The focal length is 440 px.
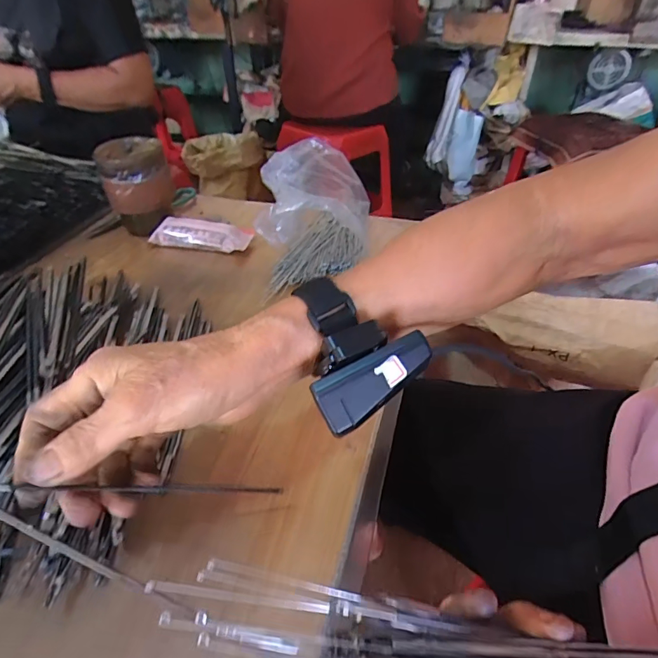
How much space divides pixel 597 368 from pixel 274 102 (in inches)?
77.13

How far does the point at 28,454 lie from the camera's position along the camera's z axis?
0.226 metres

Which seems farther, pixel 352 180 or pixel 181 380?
pixel 352 180

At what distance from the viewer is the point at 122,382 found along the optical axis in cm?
21.5

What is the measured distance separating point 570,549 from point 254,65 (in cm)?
248.6

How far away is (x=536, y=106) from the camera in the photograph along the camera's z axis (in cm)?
232.6

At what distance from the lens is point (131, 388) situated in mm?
213

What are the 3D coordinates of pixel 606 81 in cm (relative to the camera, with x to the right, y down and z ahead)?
(114.3, -101.8, 179.1)

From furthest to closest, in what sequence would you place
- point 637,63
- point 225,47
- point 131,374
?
point 225,47, point 637,63, point 131,374

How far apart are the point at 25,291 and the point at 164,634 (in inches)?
12.12

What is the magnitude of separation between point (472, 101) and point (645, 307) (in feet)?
5.822

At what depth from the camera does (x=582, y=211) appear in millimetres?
259

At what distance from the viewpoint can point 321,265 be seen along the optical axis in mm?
523

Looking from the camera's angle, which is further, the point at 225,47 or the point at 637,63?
the point at 225,47

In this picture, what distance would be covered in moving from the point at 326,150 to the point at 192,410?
470 mm

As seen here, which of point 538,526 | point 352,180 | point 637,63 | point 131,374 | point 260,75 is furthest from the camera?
point 260,75

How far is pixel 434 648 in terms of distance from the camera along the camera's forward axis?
0.602 ft

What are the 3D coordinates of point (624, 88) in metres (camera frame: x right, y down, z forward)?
(1.194, -0.973, 1.762)

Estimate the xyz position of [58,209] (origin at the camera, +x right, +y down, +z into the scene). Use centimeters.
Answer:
(-35.5, -15.7, 57.2)

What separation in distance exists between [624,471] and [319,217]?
1.456ft

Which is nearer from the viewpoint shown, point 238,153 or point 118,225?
point 118,225

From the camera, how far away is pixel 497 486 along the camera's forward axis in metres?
0.369

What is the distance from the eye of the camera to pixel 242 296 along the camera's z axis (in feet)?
1.608
